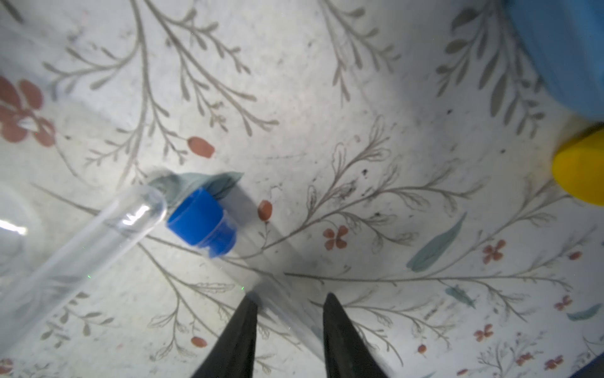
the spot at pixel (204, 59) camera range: 6.2 centimetres
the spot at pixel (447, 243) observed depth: 10.1 centimetres
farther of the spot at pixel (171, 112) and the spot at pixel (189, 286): the spot at pixel (189, 286)
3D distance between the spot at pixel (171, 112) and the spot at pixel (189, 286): 6.5 centimetres
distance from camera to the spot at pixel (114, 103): 6.2 centimetres
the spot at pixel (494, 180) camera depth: 9.2 centimetres
